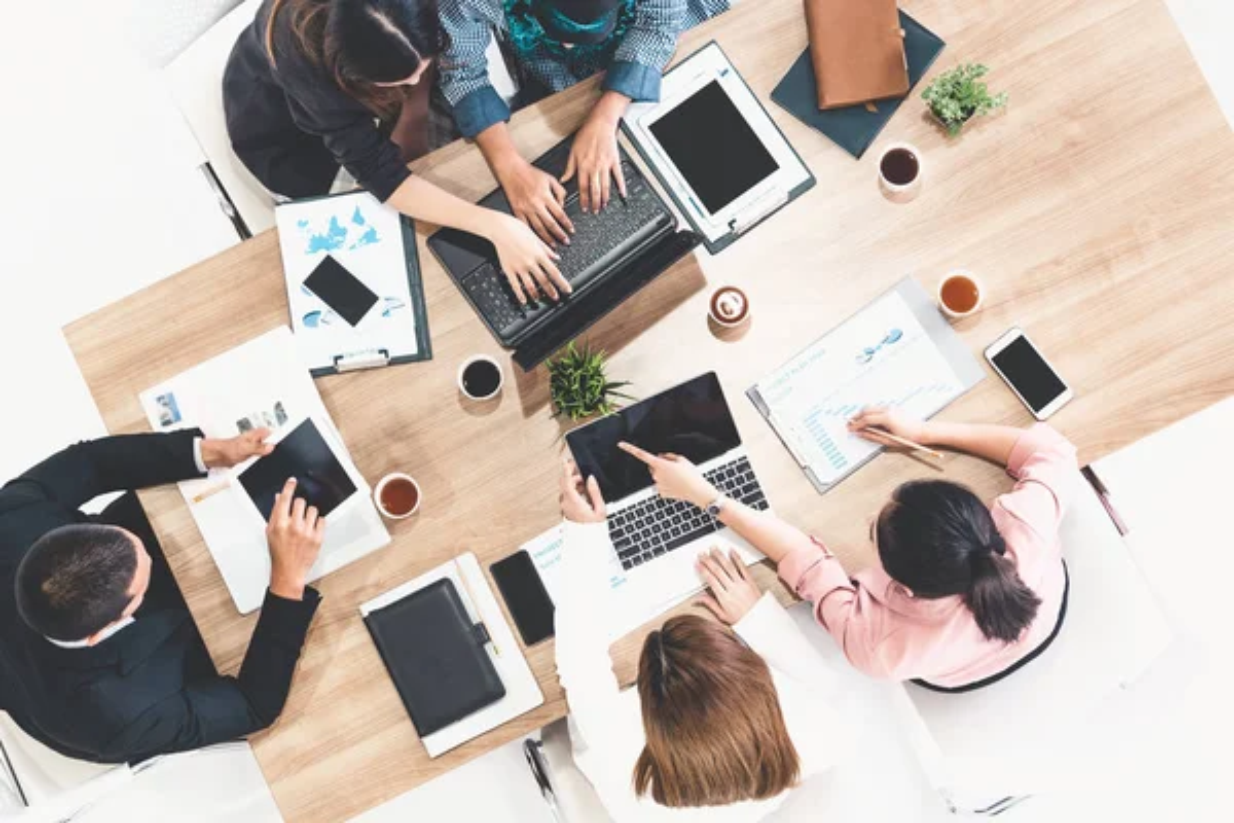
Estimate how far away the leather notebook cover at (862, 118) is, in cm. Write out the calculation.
Opposite edges: (906, 13), (816, 131)
True span parallel to the image plane ≈ 28.2 cm
Span in the image = √((906 − 816)² + (131 − 13)²) = 148 px
Focal length ≈ 900 px
Distance from the camera = focal length × true span ÷ span in the image = 900 × 28.2 ÷ 148 = 171.5 cm
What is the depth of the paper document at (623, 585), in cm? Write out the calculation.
Opposite edges: (523, 549), (697, 575)
True span parallel to the image plane ≈ 31.4 cm
Span in the image = √((697 − 523)² + (575 − 549)²) = 176 px
Distance from the camera = focal length × true span ÷ span in the image = 900 × 31.4 ÷ 176 = 160.6 cm
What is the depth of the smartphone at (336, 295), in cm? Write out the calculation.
Opposite edges: (314, 268), (367, 313)
True span parallel to the image plane ≈ 12.8 cm
Span in the image = √((367 − 314)² + (313 − 268)²) = 70 px
Distance from the camera = focal length × true span ÷ span in the image = 900 × 12.8 ÷ 70 = 164.6 cm
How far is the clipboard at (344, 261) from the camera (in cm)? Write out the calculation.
Opposite edges: (341, 193), (367, 368)
True span parallel to the image plane ≈ 32.4 cm
Span in the image = √((367 − 341)² + (368 − 193)²) = 177 px
Distance from the camera = focal length × true span ÷ span in the image = 900 × 32.4 ÷ 177 = 164.7 cm
